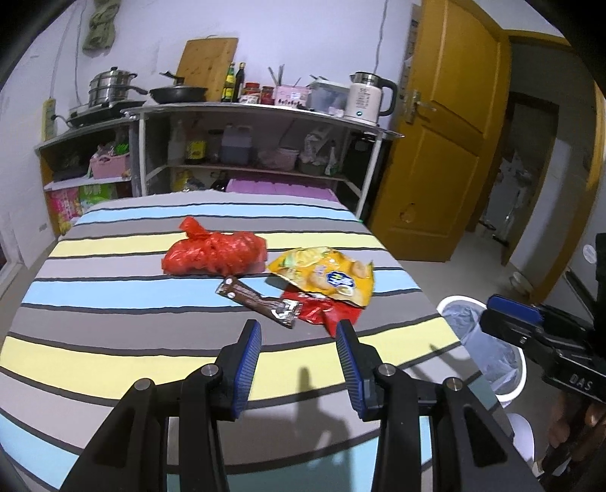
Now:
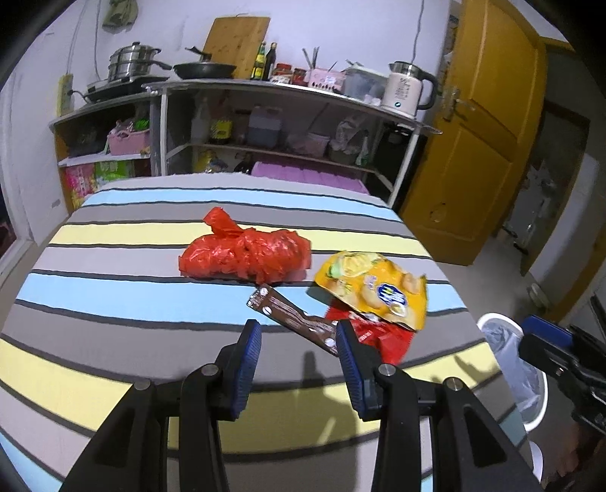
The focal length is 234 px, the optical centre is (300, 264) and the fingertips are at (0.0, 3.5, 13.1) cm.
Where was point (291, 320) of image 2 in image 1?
[250, 300]
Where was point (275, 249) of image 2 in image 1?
[235, 246]
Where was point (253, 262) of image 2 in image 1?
[219, 258]
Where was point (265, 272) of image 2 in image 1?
[229, 265]
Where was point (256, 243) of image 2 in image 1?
[220, 243]
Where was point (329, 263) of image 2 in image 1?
[283, 256]
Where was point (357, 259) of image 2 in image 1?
[308, 252]
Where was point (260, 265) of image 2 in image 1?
[224, 260]
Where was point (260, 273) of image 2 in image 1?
[225, 267]
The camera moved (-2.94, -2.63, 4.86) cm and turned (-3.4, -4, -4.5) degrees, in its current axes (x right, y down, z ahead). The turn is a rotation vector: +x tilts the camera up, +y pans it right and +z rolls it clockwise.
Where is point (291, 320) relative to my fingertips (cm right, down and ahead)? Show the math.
Same point in image 1: (250, 300)
Lens distortion: small
Without the rotation = (250, 300) rotated by (3.4, 4, 4.5) degrees = (265, 282)
Disparity in y = 282 - 320 = -38 px
Pixels from centre = 282 - 264 = 18 px
Depth = (focal length * move down - pixels from centre * move ahead) / disparity = (234 * (-2.63) - 18 * 4.86) / (-38) = (-615.42 - 87.48) / (-38) = -702.9 / (-38) = 18.5 cm
Right of the camera = (x - centre x) * depth / focal length = (291 - 300) * 18.5 / 234 = -0.7 cm
Down from the camera = (y - centre y) * depth / focal length = (320 - 264) * 18.5 / 234 = 4.4 cm
From the fingertips = (right, down, depth) - fingertips = (-0.7, 4.4, 18.5) - (0.0, 3.5, 13.1) = (-0.7, 0.9, 5.4) cm
Between the fingers? no
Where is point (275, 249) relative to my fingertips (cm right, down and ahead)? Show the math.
Same point in image 1: (235, 246)
Lens distortion: too large to triangulate
Depth by eye ≈ 19.9 cm
Right of the camera = (x - centre x) * depth / focal length = (275 - 300) * 19.9 / 234 = -2.1 cm
Down from the camera = (y - centre y) * depth / focal length = (249 - 264) * 19.9 / 234 = -1.3 cm
From the fingertips = (right, down, depth) - fingertips = (-2.1, -1.3, 19.9) - (0.0, 3.5, 13.1) = (-2.1, -4.8, 6.8) cm
Between the fingers? no
